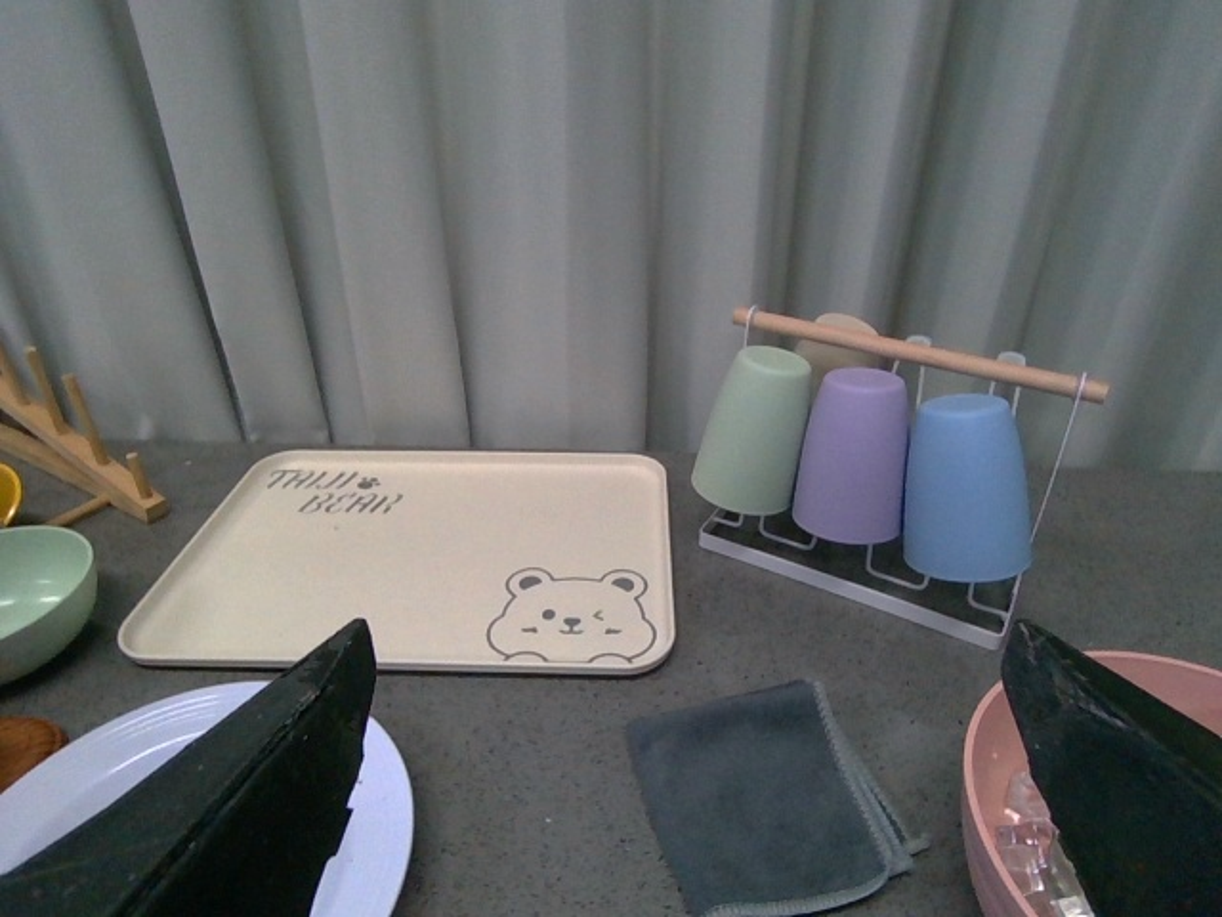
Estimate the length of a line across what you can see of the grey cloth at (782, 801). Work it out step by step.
True size ~ 12.1 cm
Edge pixels: (656, 833), (871, 779)
Size in pixels = sqrt((871 - 656)**2 + (833 - 779)**2) = 222 px
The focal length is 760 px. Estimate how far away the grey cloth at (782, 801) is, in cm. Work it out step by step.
Depth = focal length * true size / size in pixels = 760 * 12.1 / 222 = 41.4 cm
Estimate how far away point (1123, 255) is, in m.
0.64
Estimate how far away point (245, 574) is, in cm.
58.7
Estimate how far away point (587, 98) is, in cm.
58.4
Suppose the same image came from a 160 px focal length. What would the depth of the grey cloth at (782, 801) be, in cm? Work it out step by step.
Depth = focal length * true size / size in pixels = 160 * 12.1 / 222 = 8.7 cm
